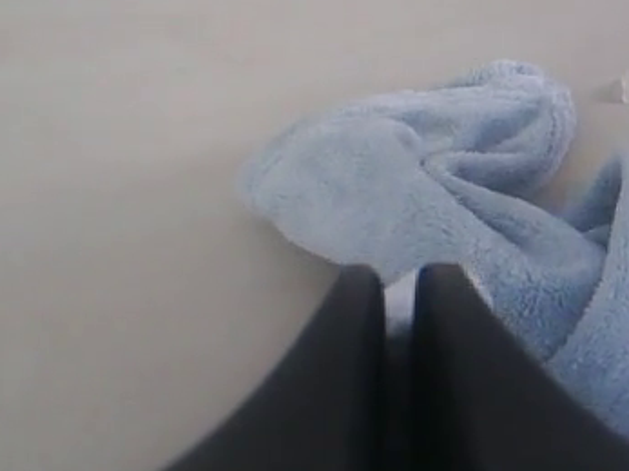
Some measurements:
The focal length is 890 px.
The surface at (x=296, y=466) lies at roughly 2.8 inches from the camera.
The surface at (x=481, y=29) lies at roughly 18.2 inches from the camera.
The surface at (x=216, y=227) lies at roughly 17.2 inches from the camera.
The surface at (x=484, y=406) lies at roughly 3.2 inches from the camera.
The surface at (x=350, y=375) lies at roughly 3.5 inches from the camera.
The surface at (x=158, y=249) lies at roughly 17.1 inches from the camera.
